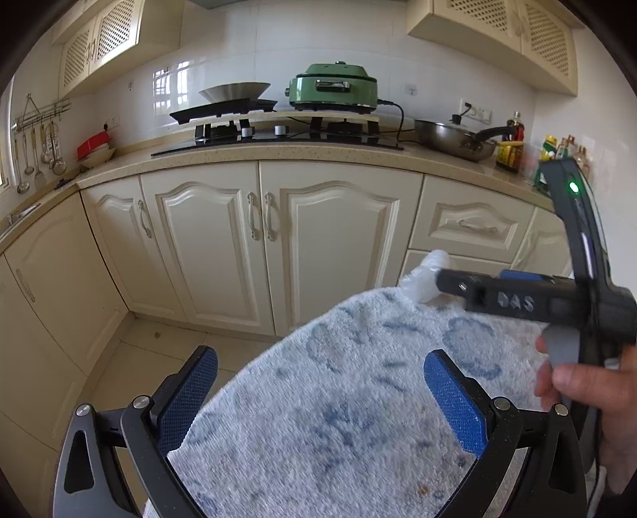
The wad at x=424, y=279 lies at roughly 23.0 cm from the camera.
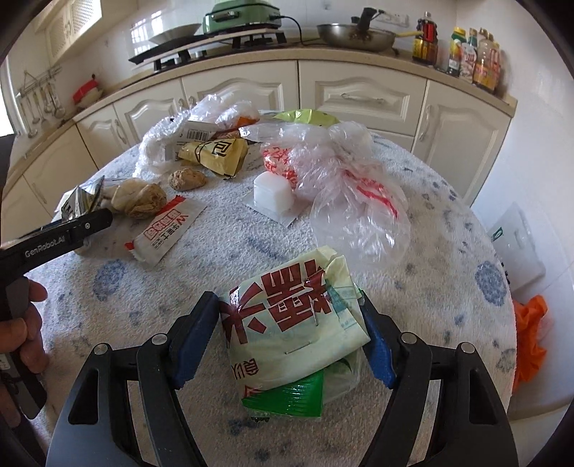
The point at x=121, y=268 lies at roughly 14.2 cm from the camera.
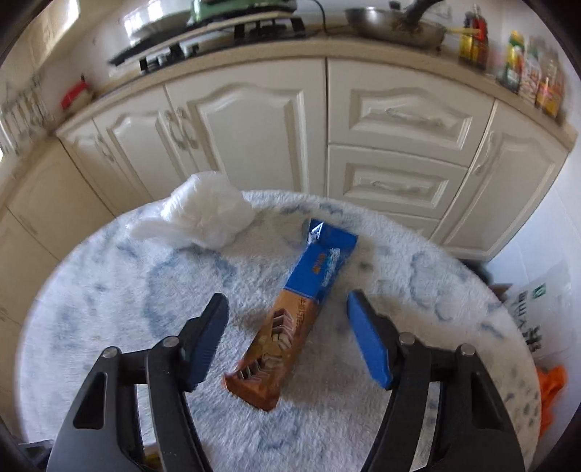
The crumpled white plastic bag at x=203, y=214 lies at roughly 12.3 cm from the camera.
